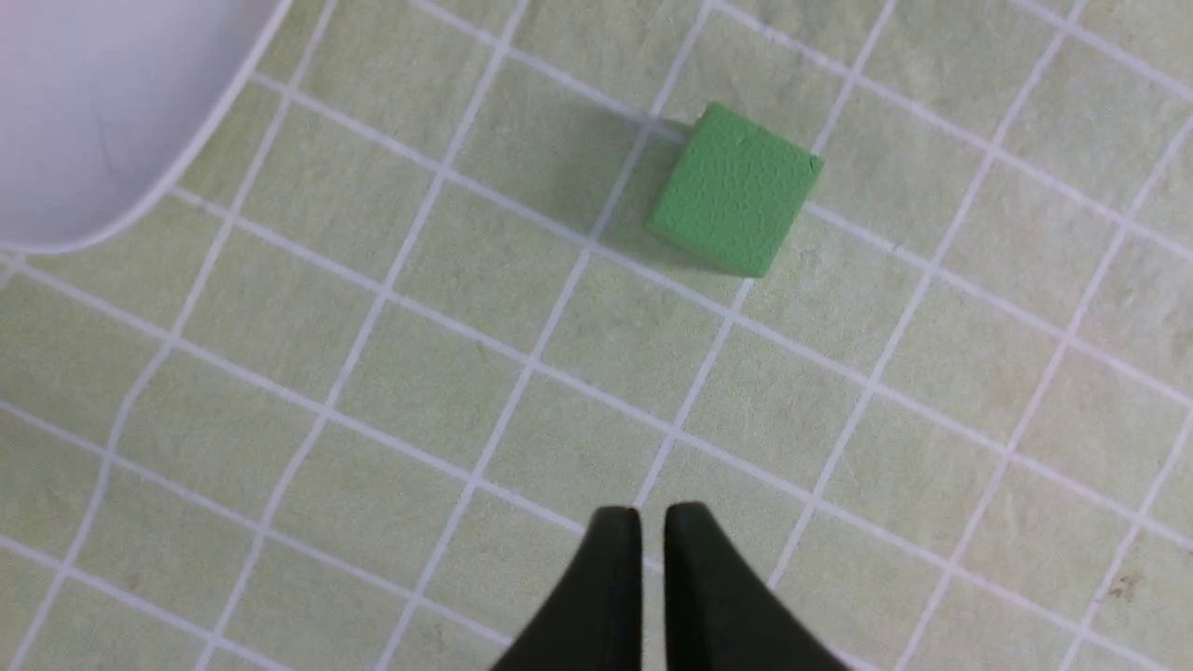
Would you mind estimating how wide the green cube seen at [743, 178] is, in cm?

~3.4 cm

